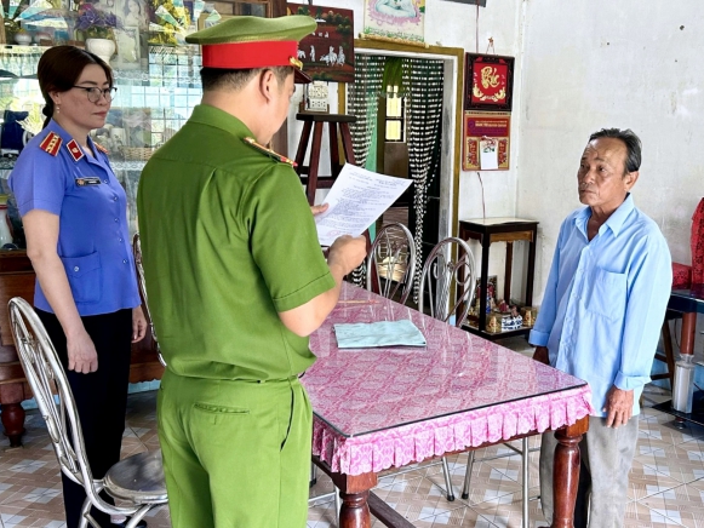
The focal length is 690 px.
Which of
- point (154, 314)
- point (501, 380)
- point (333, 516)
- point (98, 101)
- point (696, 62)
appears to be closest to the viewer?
point (154, 314)

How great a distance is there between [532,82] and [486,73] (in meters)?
0.37

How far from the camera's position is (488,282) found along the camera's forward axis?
5.36 metres

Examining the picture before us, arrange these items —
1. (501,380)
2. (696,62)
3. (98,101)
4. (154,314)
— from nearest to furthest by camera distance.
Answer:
(154,314) < (501,380) < (98,101) < (696,62)

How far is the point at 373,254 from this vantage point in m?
3.57

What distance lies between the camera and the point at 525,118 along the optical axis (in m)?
5.27

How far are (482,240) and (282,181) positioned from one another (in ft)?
12.8

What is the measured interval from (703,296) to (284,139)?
242 cm

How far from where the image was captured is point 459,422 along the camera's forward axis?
1.60 meters

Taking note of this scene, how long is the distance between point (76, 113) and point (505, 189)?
3.84m

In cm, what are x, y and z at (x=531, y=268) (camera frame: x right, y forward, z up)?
(135, 518, -3)

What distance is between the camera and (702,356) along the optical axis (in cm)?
400

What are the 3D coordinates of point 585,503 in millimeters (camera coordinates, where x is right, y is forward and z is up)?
(754, 2216, -772)

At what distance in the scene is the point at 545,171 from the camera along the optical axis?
16.7 feet

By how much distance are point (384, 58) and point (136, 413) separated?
10.8ft

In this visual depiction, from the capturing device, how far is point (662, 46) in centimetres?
416

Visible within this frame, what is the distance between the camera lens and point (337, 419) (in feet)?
5.10

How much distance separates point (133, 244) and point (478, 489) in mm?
1747

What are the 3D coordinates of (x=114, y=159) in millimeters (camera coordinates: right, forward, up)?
(-1282, 3727, 566)

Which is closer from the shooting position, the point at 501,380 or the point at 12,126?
the point at 501,380

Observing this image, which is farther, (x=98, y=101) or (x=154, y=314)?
(x=98, y=101)

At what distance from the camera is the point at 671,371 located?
384 centimetres

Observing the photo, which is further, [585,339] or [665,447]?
[665,447]
